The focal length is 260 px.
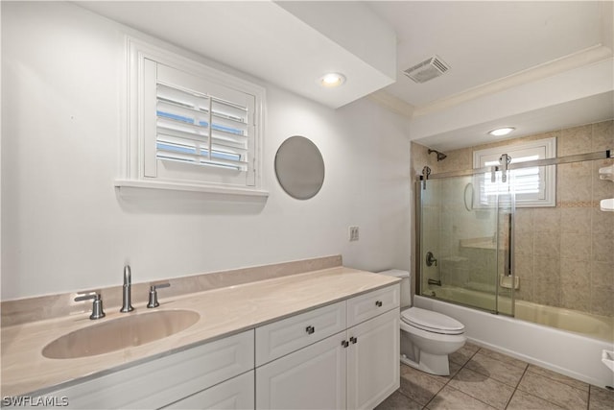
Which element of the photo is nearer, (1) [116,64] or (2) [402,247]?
(1) [116,64]

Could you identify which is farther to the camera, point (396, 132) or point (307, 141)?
point (396, 132)

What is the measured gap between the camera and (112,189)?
3.92 ft

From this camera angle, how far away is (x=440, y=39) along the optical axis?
5.78 feet

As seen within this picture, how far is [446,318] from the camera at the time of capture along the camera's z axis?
216cm

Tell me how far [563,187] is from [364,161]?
211cm

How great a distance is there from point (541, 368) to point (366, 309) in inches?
72.8

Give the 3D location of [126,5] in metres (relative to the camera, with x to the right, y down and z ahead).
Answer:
(-0.79, -0.87, 1.12)

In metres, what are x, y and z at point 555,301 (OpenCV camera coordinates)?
(2.55, 0.99, 2.62)

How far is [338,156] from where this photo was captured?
2.19 meters

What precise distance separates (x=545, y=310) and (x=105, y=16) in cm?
417

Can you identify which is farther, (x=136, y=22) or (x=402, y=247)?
(x=402, y=247)

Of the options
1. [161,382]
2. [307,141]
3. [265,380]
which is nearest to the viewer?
[161,382]

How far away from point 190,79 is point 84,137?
0.59 meters

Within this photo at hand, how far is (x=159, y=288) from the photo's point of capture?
126 cm

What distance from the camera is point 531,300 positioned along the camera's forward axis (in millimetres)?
2766

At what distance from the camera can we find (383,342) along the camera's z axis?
1.63m

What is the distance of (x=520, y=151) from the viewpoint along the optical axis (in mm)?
2885

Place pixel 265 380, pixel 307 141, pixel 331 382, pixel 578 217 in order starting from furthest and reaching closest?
1. pixel 578 217
2. pixel 307 141
3. pixel 331 382
4. pixel 265 380

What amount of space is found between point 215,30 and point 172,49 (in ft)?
0.98

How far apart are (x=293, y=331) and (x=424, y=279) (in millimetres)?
2302

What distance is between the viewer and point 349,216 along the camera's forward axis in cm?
226

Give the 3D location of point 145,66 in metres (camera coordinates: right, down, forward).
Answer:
(-0.80, -0.69, 1.27)
